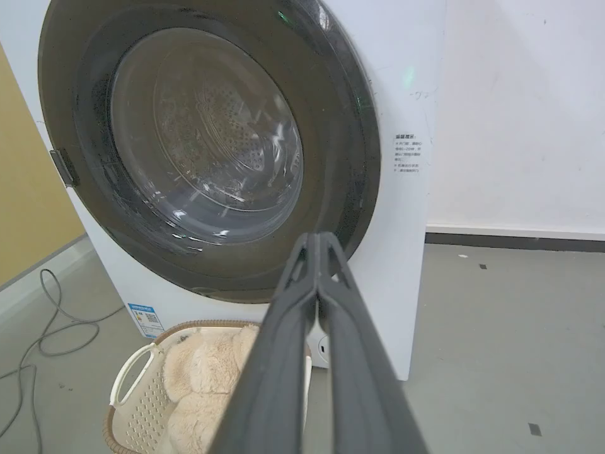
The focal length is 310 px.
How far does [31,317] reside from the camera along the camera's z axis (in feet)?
3.063

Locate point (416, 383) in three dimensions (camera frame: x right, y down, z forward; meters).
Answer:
(0.231, 0.319, 0.619)

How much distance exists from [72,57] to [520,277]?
107.7 centimetres

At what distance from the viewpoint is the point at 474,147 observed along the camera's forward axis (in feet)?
2.673

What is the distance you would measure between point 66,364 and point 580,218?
142.2 centimetres

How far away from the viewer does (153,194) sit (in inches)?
20.95

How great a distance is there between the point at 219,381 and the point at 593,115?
1011 millimetres

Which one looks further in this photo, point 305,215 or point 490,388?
point 490,388

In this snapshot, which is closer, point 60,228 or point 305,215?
point 305,215

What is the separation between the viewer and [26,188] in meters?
0.984

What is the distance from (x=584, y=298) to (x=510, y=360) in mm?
317

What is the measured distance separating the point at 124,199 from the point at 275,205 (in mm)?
253

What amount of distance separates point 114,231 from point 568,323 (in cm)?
98.5

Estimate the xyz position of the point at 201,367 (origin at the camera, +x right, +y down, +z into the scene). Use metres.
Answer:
(-0.168, 0.236, 0.521)

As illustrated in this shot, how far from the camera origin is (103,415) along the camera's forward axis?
63.1 cm

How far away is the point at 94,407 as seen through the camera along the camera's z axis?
65.1 centimetres

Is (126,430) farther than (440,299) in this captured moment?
No

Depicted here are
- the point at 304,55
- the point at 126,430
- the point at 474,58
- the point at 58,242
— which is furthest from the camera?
the point at 58,242

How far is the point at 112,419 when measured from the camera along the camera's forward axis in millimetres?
461

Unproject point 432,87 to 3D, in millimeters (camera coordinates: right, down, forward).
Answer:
(138, -148, 323)

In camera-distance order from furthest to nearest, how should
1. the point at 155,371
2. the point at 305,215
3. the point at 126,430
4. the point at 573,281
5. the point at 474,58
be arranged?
the point at 573,281
the point at 474,58
the point at 155,371
the point at 126,430
the point at 305,215

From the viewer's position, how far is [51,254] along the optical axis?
1.086m

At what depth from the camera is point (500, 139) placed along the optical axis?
787 millimetres
